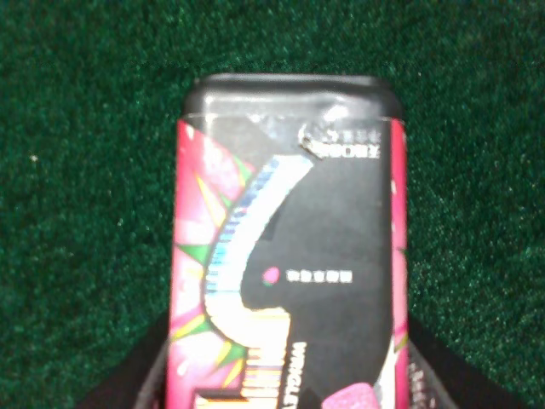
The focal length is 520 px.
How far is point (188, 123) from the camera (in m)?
0.085
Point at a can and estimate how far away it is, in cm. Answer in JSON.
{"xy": [285, 256], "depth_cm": 8.2}
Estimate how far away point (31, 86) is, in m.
0.132
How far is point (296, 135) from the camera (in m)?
0.083
